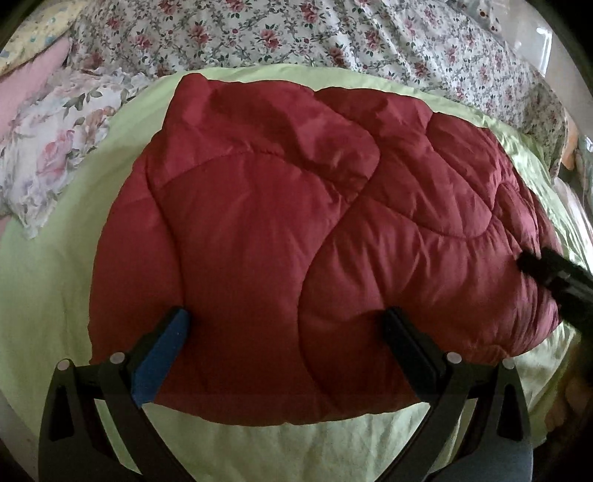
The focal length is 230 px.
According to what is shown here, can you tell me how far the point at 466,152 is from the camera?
0.16m

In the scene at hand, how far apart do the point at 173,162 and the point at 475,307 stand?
206 millimetres

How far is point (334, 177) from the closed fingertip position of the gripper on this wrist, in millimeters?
81

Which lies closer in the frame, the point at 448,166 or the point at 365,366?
the point at 365,366

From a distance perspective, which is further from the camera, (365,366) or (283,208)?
(283,208)

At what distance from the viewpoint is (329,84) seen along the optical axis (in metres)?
0.35

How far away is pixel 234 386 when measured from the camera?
8.8 centimetres

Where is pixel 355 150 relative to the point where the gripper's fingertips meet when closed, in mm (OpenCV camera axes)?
(48, -99, 13)

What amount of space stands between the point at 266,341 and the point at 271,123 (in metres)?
0.14

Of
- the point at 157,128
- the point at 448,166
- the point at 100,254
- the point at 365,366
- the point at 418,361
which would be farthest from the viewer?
the point at 157,128

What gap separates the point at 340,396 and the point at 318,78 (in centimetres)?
47.0

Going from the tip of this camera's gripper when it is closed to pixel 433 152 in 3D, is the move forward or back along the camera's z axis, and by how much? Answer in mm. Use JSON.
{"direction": "forward", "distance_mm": 21}

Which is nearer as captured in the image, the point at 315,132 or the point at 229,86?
the point at 315,132

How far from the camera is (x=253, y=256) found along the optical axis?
0.344 ft

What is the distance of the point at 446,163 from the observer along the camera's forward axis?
14.5cm

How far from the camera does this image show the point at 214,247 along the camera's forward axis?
4.18 inches

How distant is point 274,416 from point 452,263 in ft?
0.40

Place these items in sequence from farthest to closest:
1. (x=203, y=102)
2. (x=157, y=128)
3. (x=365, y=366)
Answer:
(x=157, y=128) > (x=203, y=102) > (x=365, y=366)

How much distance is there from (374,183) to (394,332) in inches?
3.43

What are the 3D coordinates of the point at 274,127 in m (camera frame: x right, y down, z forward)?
(-0.009, -0.083, 0.150)

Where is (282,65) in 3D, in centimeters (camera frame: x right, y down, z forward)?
(-0.7, -36.0, 36.1)

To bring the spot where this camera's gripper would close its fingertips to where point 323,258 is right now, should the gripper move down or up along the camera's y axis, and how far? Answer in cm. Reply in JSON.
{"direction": "up", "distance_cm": 2.8}

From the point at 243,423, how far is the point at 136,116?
0.47 metres

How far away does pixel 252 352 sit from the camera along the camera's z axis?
0.299 ft

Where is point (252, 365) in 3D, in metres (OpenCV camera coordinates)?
(-0.015, 0.054, 0.090)

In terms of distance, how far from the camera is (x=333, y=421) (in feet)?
0.44

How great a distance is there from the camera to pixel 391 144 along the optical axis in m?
0.15
